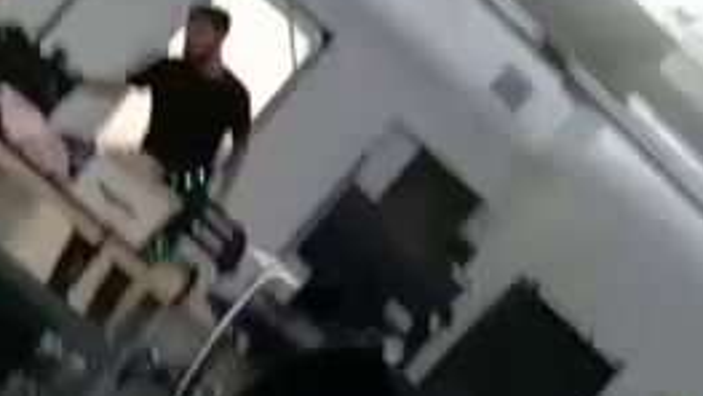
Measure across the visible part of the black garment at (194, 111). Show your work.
Real size ≈ 39.6 cm
Endpoints: (184, 61), (205, 166)
Size in pixels = √((205 − 184)² + (166 − 61)²) = 107 px
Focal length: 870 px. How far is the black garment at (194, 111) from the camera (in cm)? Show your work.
Distance from the camera = focal length × real size / size in pixels = 870 × 39.6 / 107 = 322.0 cm
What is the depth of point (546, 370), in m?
4.270
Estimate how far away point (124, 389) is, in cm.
359.6
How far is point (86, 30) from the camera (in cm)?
349.9
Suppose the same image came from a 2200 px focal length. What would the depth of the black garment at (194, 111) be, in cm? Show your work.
Distance from the camera = focal length × real size / size in pixels = 2200 × 39.6 / 107 = 814.2 cm
